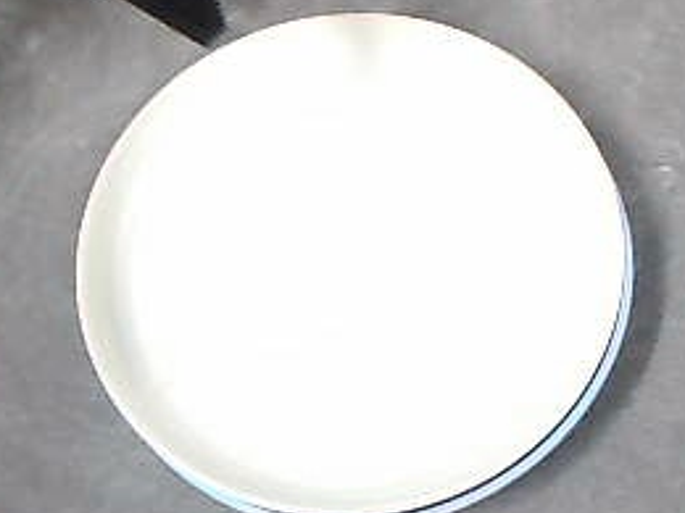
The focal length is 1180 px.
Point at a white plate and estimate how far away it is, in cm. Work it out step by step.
Position in the image: (354, 269)
Edge pixels: (80, 315), (623, 225)
Size in the image = √((623 - 80)² + (315 - 225)²) = 550 px
Actual size ≈ 20.6 cm
Distance = focal length × actual size / size in the image = 1180 × 20.6 / 550 = 44.2 cm
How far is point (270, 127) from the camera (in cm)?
49.4
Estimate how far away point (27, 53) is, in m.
0.56
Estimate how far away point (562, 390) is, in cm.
40.6
